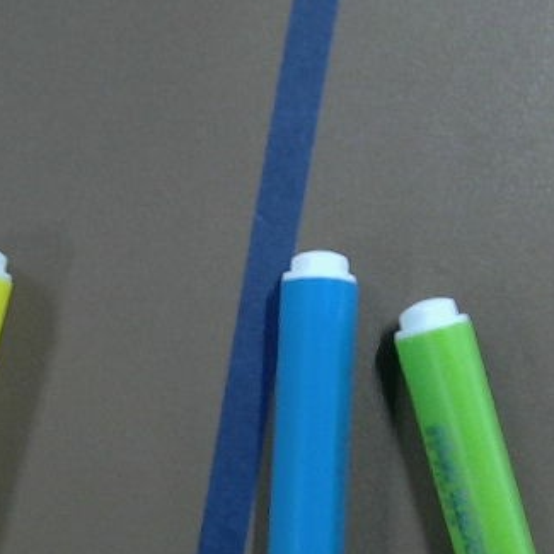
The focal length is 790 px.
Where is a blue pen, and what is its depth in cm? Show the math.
Pixel: (316, 334)
Endpoints: (270, 512), (343, 516)
Span in the image = sqrt((343 - 270)^2 + (516 - 512)^2) = 73 px
Real span ≈ 1.4 cm
Depth = focal length * real span / span in the image = 790 * 1.4 / 73 = 15.2 cm
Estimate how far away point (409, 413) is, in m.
0.170
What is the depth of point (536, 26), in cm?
17.3
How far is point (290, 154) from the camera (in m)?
0.173
